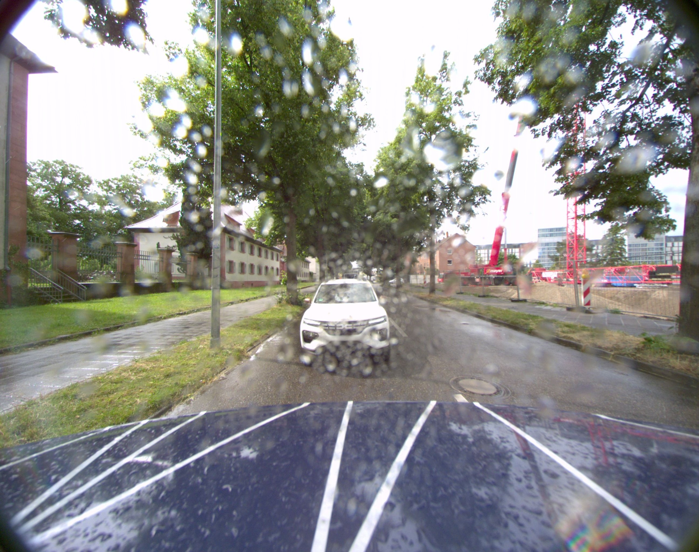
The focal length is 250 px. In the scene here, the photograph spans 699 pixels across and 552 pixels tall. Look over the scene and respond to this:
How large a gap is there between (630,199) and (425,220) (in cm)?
2097

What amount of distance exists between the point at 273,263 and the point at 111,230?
22.6 meters

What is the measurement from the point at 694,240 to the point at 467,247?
211 ft

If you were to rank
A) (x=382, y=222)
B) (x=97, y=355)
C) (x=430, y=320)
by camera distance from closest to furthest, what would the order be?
(x=97, y=355) → (x=430, y=320) → (x=382, y=222)

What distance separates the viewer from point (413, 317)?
1002 cm

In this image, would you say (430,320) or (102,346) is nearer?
(102,346)

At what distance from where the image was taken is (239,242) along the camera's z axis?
32.9 meters

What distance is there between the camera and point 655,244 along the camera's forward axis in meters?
5.75

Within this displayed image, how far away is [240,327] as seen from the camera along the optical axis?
7.74 metres

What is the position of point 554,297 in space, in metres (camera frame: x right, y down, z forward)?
(21.98, 2.05, 26.46)

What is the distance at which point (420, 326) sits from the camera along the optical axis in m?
8.14

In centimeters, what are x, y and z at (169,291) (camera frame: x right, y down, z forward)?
(-1498, 102, 2031)

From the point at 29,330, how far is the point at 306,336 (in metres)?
7.86

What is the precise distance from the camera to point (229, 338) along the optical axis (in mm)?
6476

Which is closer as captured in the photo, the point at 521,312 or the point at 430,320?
the point at 430,320

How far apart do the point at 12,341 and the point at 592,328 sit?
1436 centimetres

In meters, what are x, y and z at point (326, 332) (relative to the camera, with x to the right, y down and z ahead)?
(-0.40, 0.87, 3.97)

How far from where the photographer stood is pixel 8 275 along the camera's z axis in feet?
35.1

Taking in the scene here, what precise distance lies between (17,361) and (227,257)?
88.3 feet

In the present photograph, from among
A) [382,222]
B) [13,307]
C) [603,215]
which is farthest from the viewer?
[382,222]

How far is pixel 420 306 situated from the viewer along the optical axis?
14.0 metres

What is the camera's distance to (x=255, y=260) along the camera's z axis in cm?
3809

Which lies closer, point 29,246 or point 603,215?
point 603,215
